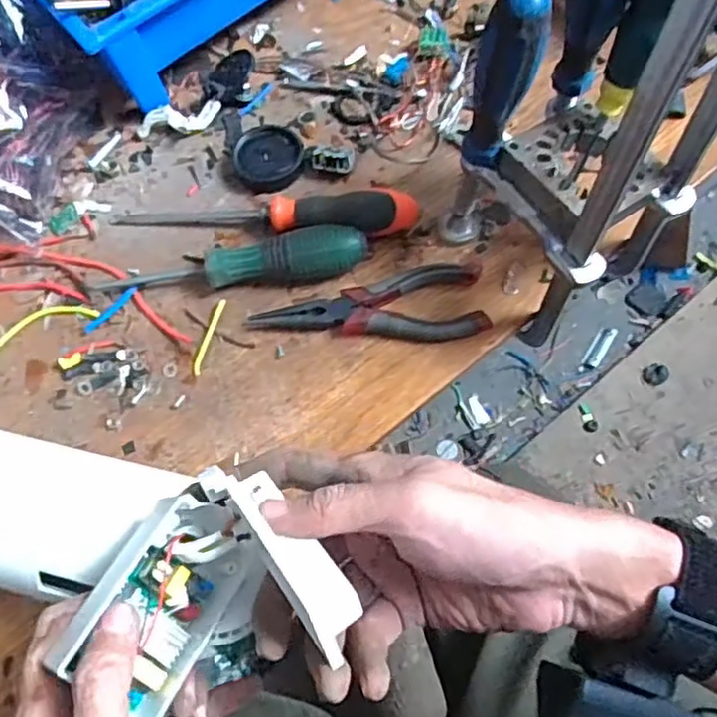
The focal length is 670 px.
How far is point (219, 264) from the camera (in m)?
0.443
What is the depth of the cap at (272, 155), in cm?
50.8
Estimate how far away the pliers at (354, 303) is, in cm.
44.9
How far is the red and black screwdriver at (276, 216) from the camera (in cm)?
47.3
